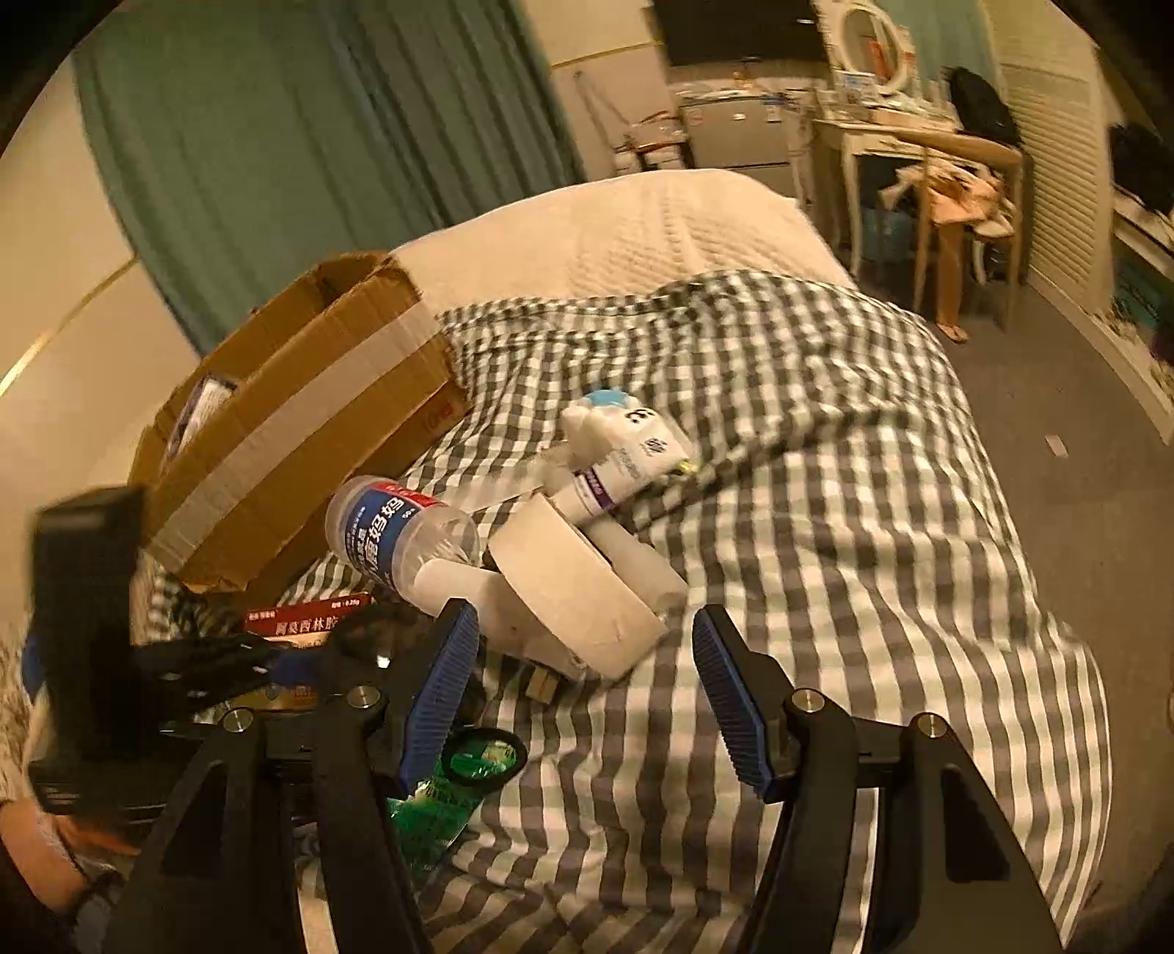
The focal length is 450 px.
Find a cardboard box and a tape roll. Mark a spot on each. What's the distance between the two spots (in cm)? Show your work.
Cardboard box: at (340, 369), depth ~ 26.3 cm
Tape roll: at (544, 558), depth ~ 15.9 cm
Gap in the image plane ~ 18.3 cm
Depth gap = 26.3 - 15.9 = 10.4 cm
Distance = sqrt(gap in the image plane**2 + depth gap**2) = sqrt(18.3**2 + 10.4**2) = 21.0 cm
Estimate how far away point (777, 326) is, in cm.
28.5
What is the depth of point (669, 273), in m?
0.378
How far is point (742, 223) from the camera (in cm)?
35.8
